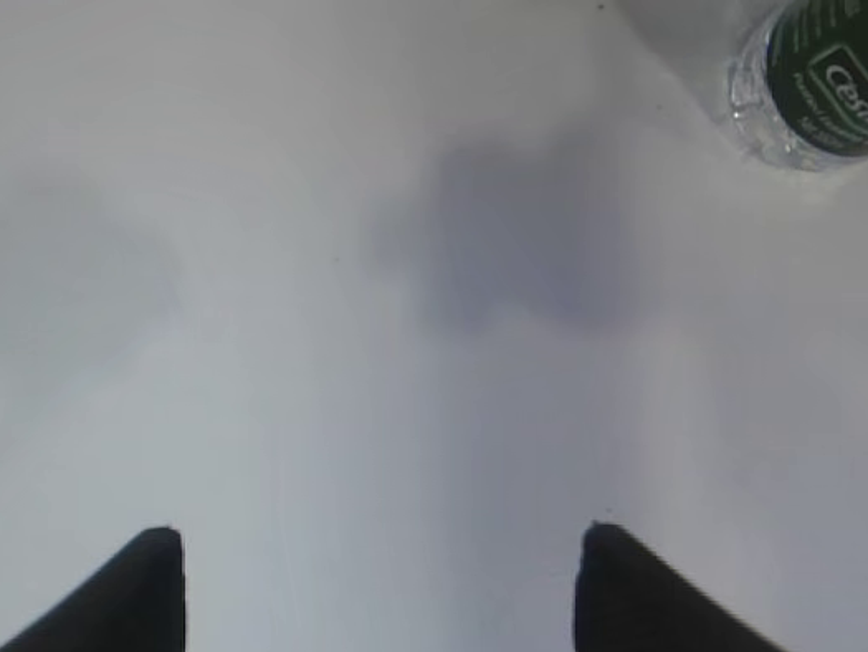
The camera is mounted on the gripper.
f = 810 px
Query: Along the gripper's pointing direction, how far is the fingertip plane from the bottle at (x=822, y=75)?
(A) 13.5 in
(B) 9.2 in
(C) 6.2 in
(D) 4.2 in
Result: C
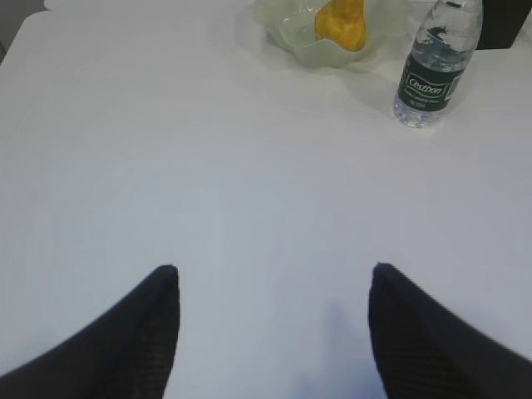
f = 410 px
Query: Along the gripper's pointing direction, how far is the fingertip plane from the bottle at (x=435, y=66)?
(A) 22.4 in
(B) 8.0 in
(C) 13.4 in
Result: C
